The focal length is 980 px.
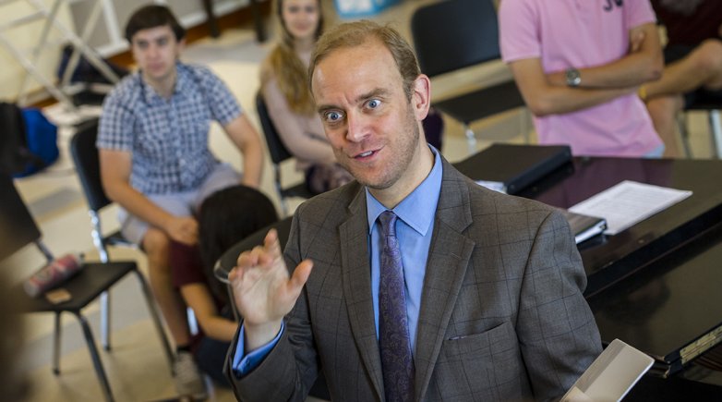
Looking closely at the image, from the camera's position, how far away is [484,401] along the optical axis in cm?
166

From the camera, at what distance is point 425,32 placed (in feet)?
15.0

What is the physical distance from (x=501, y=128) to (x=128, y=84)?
98.8 inches

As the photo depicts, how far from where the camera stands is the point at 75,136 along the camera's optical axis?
3840 mm

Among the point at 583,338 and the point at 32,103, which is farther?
the point at 32,103

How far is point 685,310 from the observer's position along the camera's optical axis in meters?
1.94

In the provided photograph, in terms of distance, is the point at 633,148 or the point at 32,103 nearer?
the point at 633,148

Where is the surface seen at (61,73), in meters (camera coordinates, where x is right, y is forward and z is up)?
(-2.34, 7.64, 0.99)

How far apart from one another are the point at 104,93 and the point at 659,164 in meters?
5.32

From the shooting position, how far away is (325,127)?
1731 millimetres

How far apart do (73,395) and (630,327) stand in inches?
101

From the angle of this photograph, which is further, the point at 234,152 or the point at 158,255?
the point at 234,152

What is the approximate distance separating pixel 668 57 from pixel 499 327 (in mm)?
3003

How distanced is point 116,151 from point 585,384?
2735 mm

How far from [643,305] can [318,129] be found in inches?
88.0

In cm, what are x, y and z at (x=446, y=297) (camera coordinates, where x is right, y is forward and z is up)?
(14, 165, -16)

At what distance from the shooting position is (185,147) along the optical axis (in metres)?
3.93

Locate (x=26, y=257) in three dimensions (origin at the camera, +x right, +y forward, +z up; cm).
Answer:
(-24, 69, -4)

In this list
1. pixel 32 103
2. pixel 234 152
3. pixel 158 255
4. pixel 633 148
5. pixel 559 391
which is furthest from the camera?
pixel 32 103

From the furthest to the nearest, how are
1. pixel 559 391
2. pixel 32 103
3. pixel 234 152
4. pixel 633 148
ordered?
pixel 32 103, pixel 234 152, pixel 633 148, pixel 559 391

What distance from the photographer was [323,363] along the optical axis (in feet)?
5.88

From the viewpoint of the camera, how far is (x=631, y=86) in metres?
3.08

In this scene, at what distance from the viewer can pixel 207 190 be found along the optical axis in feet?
12.9
